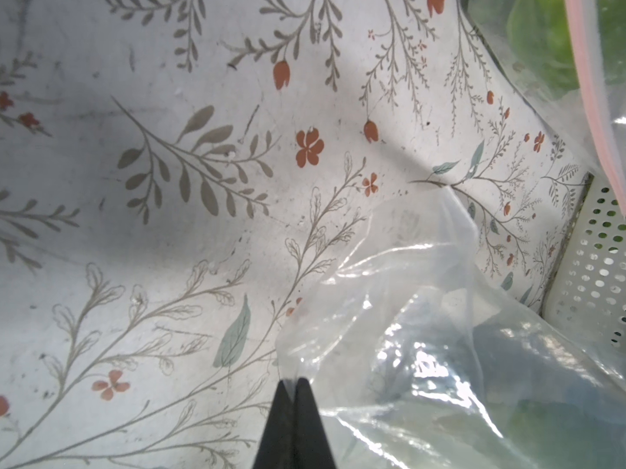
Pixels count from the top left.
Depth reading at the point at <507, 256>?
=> 0.286m
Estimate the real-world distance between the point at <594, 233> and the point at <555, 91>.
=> 0.239m
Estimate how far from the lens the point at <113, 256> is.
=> 0.100m
